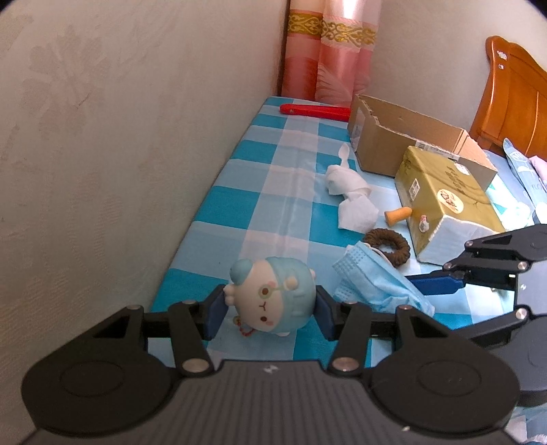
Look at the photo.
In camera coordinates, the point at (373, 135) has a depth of 28 centimetres.
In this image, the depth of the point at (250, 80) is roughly 33 centimetres.
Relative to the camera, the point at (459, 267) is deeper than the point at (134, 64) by 4 centimetres.
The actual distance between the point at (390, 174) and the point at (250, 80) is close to 24 centimetres.
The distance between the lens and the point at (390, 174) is 31 centimetres.
